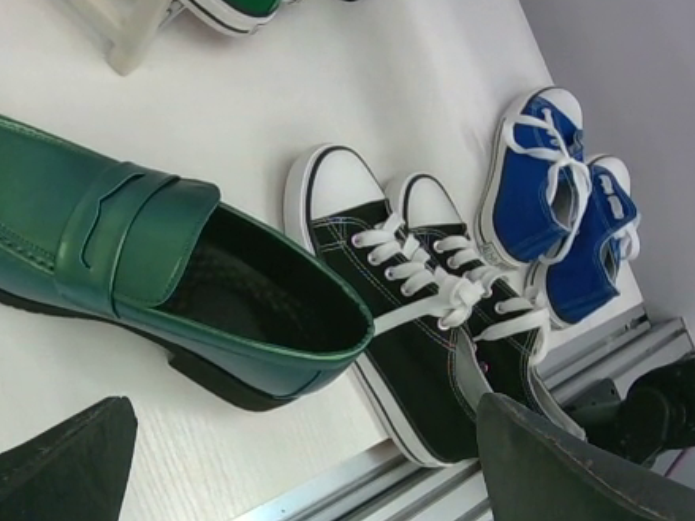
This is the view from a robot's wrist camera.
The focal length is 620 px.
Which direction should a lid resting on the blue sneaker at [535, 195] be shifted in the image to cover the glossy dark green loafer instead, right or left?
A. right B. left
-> B. left
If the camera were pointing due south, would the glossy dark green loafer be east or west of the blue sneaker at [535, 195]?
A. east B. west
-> A. east
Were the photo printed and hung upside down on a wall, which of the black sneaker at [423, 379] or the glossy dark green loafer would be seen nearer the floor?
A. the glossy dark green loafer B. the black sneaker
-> A. the glossy dark green loafer
